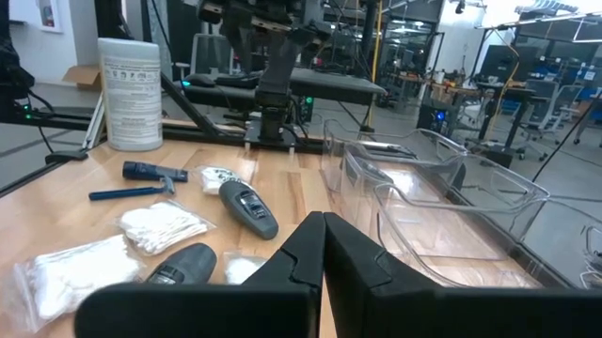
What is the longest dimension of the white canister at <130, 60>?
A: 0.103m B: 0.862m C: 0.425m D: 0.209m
D

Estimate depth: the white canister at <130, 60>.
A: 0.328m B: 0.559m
B

